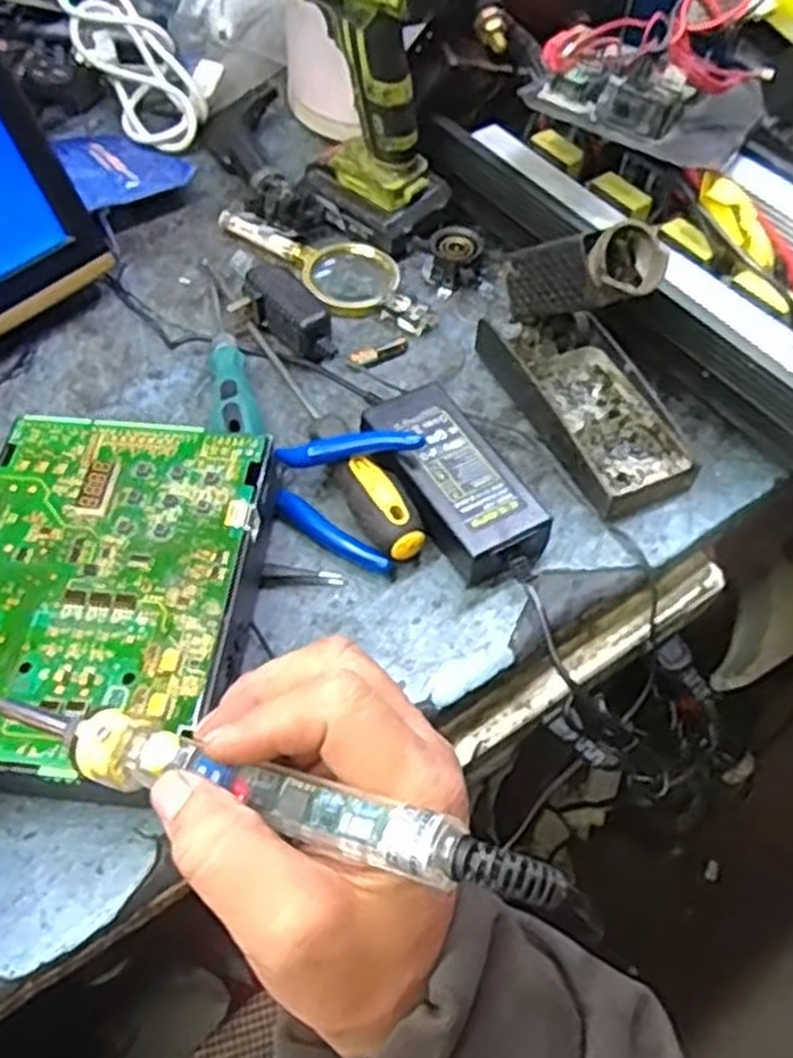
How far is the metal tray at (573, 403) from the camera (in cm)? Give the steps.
Opposite edges: (486, 320), (635, 513)
True span ≈ 15.7 cm
Span in the image = √((635 - 486)² + (513 - 320)²) = 244 px
Focal length ≈ 880 px
Distance = focal length × true span / span in the image = 880 × 15.7 / 244 = 56.6 cm
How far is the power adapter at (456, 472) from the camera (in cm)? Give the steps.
Opposite edges: (396, 396), (530, 564)
True span ≈ 12.8 cm
Span in the image = √((530 - 396)² + (564 - 396)²) = 215 px
Distance = focal length × true span / span in the image = 880 × 12.8 / 215 = 52.4 cm
